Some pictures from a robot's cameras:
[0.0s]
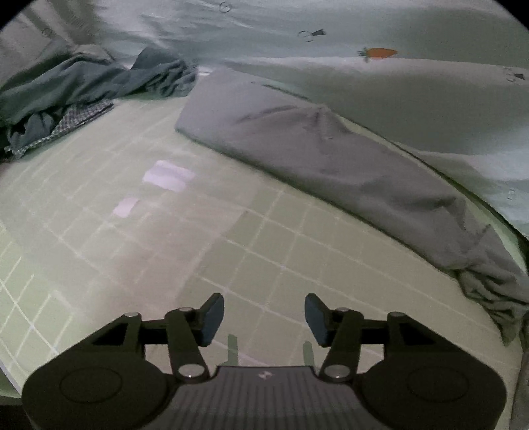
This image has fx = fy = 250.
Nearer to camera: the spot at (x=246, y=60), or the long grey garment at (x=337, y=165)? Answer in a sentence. The nearer one is the long grey garment at (x=337, y=165).
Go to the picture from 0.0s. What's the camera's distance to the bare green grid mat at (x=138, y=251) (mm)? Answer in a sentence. I'd say 224 millimetres.
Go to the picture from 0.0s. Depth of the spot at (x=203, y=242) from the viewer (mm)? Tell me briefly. 243 millimetres, roughly.
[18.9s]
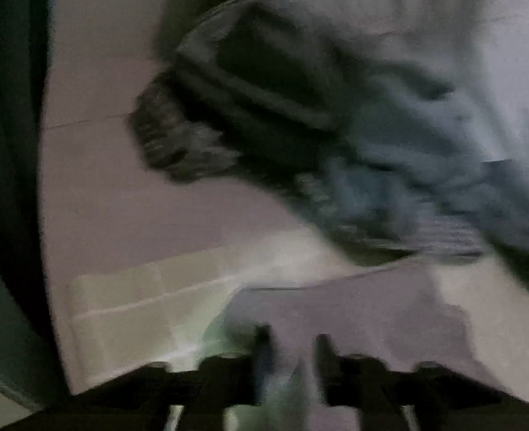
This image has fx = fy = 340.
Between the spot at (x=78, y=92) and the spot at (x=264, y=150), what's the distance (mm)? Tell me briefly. Roughly 237 millimetres in a straight line.
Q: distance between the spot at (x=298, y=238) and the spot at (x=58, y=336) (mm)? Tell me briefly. Somewhere around 191 millimetres.
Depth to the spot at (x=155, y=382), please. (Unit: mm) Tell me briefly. Maybe 79 millimetres.
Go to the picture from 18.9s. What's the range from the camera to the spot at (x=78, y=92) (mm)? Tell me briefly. 325 millimetres from the camera.
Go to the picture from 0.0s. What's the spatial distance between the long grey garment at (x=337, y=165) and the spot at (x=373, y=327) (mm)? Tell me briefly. 315 millimetres or so.
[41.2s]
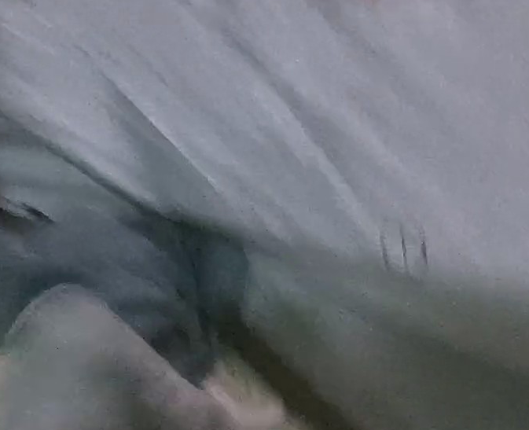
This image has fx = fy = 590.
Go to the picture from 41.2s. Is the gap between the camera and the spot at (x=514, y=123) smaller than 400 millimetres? yes
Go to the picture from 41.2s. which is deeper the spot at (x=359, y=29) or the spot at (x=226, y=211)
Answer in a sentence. The spot at (x=226, y=211) is the more distant one.
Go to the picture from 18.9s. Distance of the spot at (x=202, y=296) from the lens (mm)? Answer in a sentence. I'd say 212 millimetres.
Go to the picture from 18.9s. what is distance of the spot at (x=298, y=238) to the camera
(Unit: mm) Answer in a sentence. It's roughly 269 millimetres from the lens.
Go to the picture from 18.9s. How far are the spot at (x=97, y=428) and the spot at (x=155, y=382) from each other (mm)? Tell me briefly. ~25 millimetres
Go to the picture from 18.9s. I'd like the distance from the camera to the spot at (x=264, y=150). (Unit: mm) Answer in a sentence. It's about 279 millimetres away.
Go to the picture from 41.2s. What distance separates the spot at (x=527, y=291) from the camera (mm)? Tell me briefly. About 334 millimetres from the camera.
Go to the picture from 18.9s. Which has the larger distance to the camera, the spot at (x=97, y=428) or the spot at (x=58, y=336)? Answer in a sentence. My answer is the spot at (x=58, y=336).
